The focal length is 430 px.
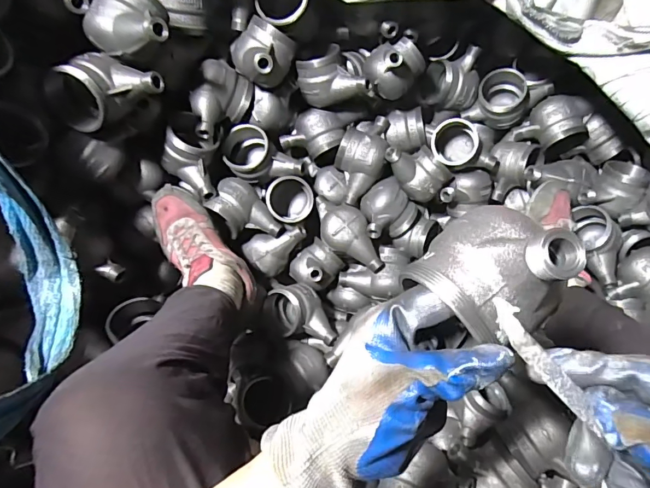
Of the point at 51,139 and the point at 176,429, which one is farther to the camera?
the point at 51,139

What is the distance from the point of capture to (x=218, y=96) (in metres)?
0.670

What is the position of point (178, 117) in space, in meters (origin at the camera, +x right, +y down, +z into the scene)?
(-0.219, -0.191, 0.685)

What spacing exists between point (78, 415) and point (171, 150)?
45.3cm

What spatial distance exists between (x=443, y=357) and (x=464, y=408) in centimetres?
44.5

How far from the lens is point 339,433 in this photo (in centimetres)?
23.1

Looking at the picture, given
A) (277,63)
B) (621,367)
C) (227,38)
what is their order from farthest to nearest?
1. (227,38)
2. (277,63)
3. (621,367)

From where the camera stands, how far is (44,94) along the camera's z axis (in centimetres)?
55.3

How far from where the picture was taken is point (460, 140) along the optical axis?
77.2 cm

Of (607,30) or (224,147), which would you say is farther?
(224,147)

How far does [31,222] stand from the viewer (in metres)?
0.474

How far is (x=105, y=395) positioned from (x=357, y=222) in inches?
19.31

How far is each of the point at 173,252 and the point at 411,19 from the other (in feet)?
1.668

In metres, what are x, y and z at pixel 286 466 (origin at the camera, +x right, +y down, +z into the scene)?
(-0.020, 0.118, 0.233)

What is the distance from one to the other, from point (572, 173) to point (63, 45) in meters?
0.729

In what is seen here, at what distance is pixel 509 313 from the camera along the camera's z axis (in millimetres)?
229

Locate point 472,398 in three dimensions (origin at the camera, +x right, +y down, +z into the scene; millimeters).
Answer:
(210, 218, 598)

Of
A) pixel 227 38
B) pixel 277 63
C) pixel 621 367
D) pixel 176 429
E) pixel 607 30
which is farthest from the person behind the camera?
pixel 227 38

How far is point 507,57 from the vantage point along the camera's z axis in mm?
739

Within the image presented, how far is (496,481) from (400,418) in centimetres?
38.9

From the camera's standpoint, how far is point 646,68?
1.645 feet

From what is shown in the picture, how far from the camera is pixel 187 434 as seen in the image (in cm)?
31.0

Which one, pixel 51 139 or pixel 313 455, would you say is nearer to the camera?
pixel 313 455
